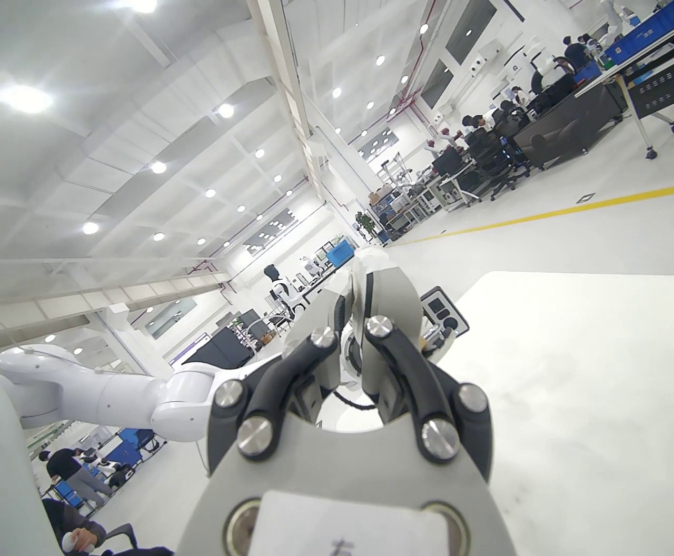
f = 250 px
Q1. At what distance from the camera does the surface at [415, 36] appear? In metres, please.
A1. Somewhere near 4.74m.

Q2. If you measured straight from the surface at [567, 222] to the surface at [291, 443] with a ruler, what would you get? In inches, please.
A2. Looks like 114in.

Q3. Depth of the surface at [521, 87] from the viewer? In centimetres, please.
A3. I'd estimate 400cm.

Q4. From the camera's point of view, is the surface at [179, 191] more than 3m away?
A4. yes

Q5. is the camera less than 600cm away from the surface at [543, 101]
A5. yes

